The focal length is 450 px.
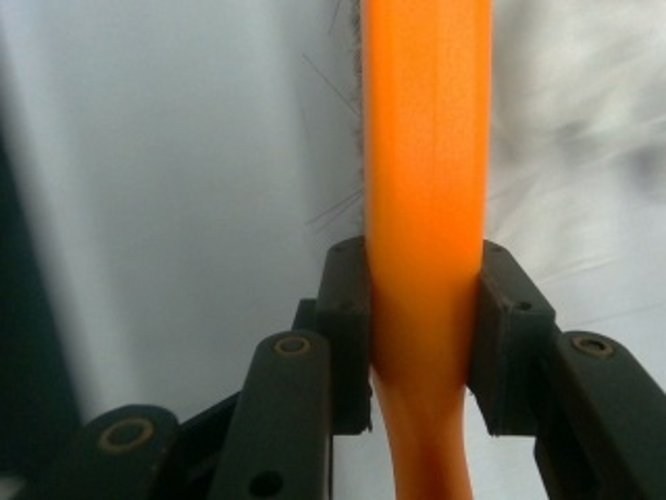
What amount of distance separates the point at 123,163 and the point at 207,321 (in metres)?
0.060

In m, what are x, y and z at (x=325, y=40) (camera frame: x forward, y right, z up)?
(0.151, -0.002, 0.070)

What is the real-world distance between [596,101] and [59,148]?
183 mm

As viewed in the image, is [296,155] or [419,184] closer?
[419,184]

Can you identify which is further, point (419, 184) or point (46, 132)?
point (46, 132)

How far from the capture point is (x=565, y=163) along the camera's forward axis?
0.149 metres

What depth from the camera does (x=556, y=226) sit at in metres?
0.151

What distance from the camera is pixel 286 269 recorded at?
15.5 cm

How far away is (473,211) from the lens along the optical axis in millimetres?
82

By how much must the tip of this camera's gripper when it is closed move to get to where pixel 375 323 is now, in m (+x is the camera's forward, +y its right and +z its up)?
(-0.020, -0.010, -0.008)

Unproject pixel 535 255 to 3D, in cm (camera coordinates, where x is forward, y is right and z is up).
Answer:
(15.1, 7.1, -0.2)

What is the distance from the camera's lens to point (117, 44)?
0.156 m

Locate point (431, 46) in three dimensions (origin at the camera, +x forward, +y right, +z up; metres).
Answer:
(0.076, 0.017, 0.035)

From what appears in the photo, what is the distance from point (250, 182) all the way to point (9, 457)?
12.8 cm

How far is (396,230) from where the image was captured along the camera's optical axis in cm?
8.3

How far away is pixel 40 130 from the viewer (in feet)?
0.522

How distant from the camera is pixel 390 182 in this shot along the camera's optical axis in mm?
82

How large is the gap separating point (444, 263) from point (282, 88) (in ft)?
0.317

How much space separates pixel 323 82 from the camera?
15.2cm

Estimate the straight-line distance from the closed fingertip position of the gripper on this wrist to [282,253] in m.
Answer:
0.057

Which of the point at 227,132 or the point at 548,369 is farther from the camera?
the point at 227,132

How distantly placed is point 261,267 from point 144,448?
3.97 inches

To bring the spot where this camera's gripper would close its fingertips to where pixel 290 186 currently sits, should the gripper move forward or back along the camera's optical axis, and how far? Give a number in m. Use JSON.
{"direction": "forward", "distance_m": 0.042}

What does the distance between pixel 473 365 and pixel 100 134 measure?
0.140 meters

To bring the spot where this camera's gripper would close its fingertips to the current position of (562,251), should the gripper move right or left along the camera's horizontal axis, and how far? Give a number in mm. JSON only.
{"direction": "right", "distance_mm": 61}
